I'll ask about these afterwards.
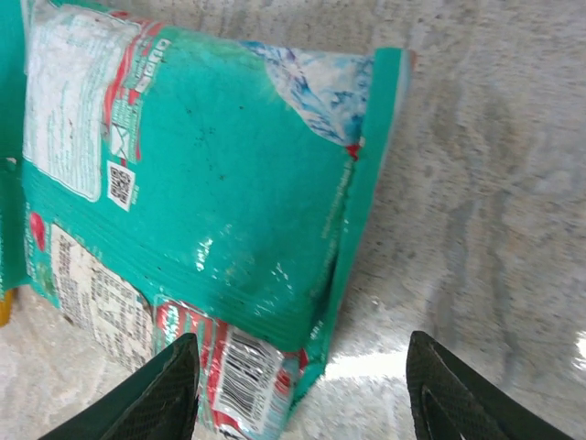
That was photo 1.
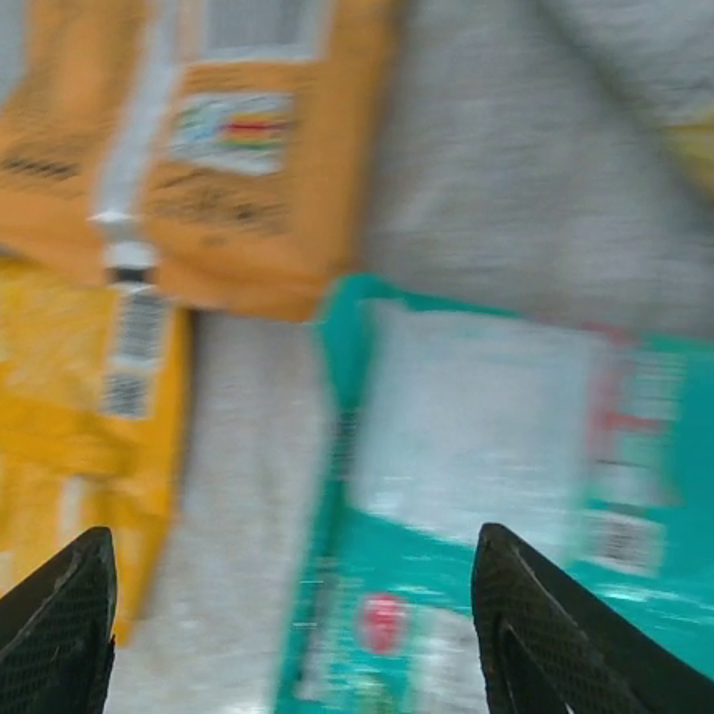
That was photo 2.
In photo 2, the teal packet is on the right.
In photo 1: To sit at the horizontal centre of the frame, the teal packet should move right.
